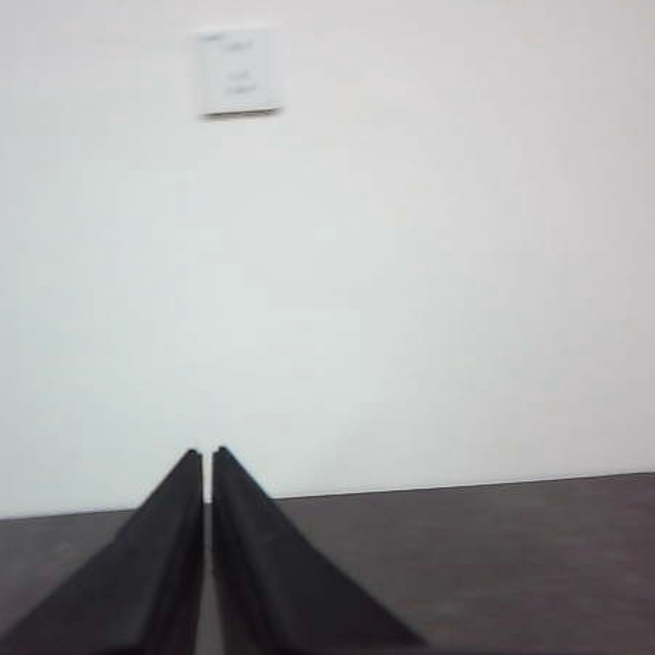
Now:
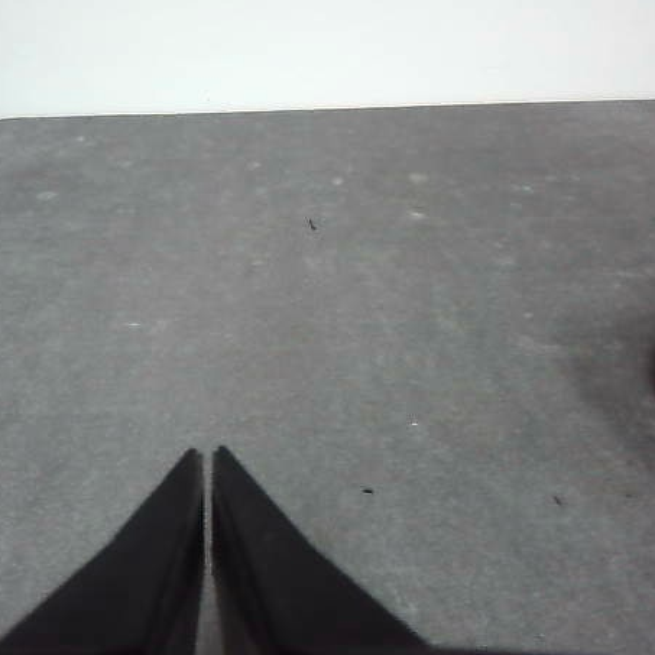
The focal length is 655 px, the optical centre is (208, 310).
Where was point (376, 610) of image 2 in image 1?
on the gripper
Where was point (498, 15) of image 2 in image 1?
[393, 425]
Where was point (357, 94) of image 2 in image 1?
[290, 489]
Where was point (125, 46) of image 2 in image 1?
[91, 462]
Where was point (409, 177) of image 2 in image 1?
hidden
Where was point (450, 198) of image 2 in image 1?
hidden
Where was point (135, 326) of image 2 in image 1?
out of view
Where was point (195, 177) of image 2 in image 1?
hidden
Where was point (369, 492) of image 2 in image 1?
out of view
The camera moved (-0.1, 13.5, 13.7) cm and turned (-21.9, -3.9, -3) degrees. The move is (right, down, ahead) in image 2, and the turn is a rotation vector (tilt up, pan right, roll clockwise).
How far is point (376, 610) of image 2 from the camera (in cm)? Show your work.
Same point in image 1: it moves with the camera, so can't triangulate
Depth ≈ 7.3 cm
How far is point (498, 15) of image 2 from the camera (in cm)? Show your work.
Same point in image 1: (393, 425)
Lens distortion: small
Without the rotation = (393, 425) rotated by (21.9, 3.9, 3) degrees = (444, 182)
Disparity in y = 182 - 15 = 167 px
Pixels from centre = 182 - 310 = -128 px
Depth = (focal length * move down - pixels from centre * move ahead) / disparity = (655 * 13.5 - (-128) * 13.7) / 167 = (8842.5 - (-1753.6)) / 167 = 10596.1 / 167 = 63.4 cm
